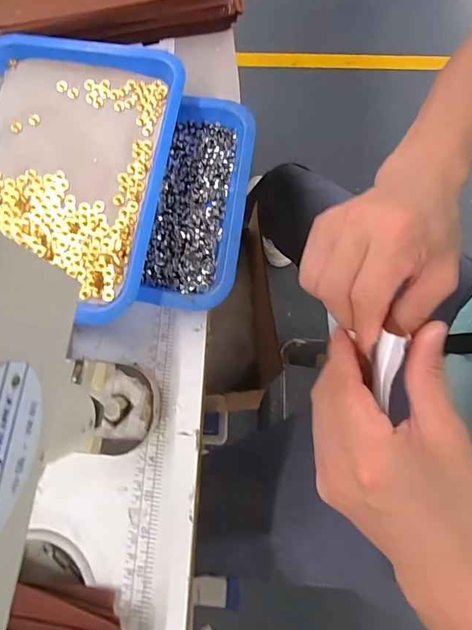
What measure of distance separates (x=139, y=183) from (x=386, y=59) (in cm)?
118.9

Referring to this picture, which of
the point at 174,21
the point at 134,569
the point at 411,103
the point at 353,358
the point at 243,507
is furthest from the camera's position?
the point at 411,103

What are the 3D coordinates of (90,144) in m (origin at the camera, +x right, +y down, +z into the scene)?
(-0.148, -0.174, 0.385)

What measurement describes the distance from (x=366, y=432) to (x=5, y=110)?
43.8cm

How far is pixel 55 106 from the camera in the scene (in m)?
0.39

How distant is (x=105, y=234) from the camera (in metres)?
0.37

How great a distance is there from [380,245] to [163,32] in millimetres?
379

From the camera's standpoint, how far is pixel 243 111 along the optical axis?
39.0 centimetres

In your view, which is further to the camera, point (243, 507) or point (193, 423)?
point (243, 507)

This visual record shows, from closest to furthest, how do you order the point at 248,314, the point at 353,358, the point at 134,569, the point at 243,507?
the point at 353,358 → the point at 134,569 → the point at 243,507 → the point at 248,314

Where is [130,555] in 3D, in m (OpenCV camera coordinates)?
(-0.086, 0.185, 0.367)

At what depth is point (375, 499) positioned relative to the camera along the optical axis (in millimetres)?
231

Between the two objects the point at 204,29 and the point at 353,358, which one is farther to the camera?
the point at 204,29

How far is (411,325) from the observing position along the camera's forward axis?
10.30 inches

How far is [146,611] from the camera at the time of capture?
1.186 feet

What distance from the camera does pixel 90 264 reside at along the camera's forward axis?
0.36 m

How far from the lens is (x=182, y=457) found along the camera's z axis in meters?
0.38

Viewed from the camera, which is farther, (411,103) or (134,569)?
(411,103)

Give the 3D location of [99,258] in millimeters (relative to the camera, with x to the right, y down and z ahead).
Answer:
(-125, -54, 365)

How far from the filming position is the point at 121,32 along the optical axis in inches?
16.16

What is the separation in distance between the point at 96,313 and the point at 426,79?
134.5cm

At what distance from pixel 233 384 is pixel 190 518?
0.52 m

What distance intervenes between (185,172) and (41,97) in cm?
17.5
